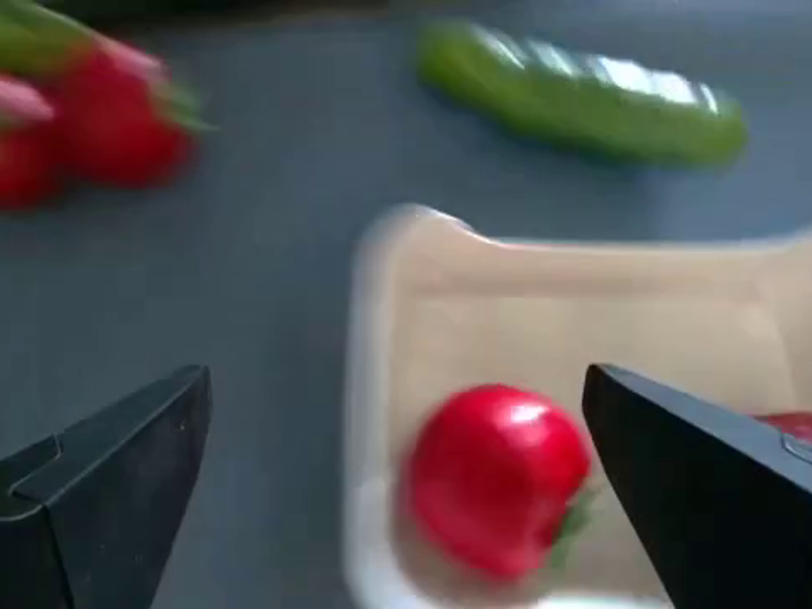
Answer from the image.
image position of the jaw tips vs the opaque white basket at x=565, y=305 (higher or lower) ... lower
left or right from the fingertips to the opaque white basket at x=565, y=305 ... right
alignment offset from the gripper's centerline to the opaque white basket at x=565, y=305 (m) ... right 0.093, down 0.041
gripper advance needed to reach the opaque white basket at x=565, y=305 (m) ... 0.163
